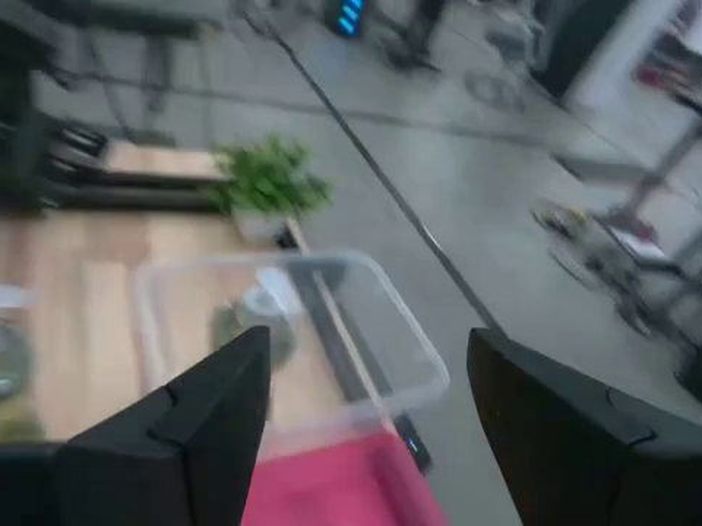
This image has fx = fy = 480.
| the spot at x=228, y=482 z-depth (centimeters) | 7.6 |
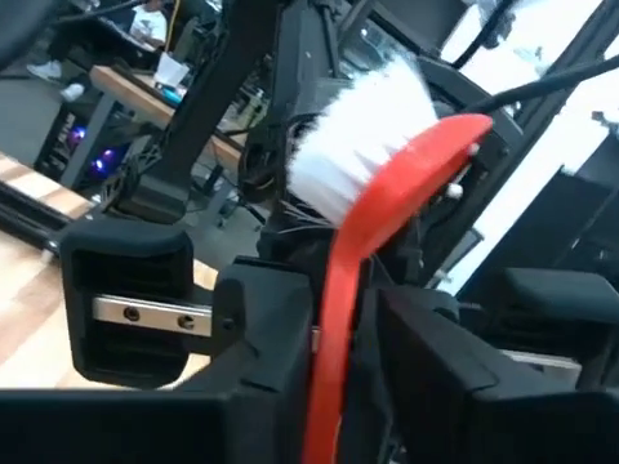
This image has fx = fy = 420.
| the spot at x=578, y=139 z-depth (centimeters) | 349.3 |
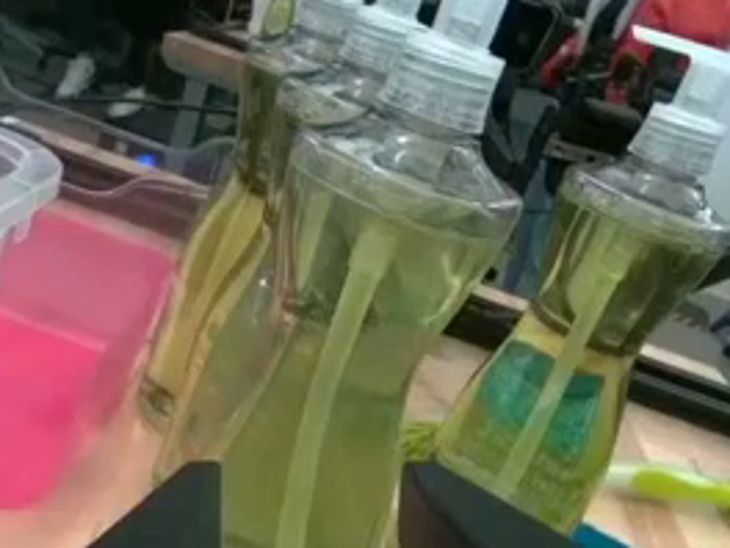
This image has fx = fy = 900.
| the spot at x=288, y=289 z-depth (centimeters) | 23.8 |
